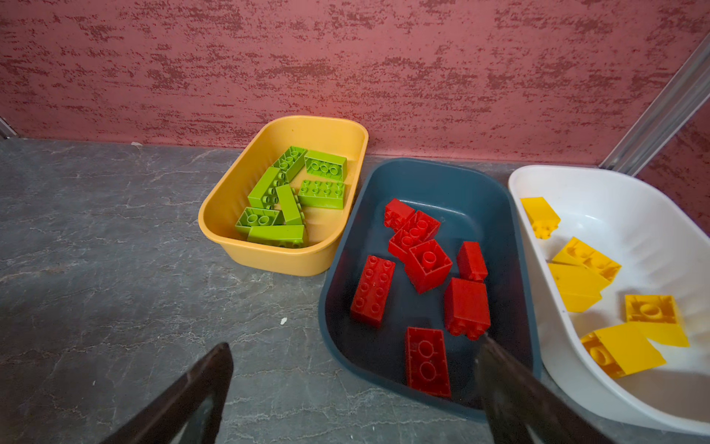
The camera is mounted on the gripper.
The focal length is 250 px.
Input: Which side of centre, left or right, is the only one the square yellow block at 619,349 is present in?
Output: Right.
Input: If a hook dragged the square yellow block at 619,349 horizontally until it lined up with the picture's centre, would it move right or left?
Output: Left.
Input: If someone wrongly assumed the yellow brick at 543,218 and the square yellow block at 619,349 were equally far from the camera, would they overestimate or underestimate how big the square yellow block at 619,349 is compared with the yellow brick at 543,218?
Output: Overestimate.
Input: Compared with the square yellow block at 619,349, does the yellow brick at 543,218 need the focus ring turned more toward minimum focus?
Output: No.
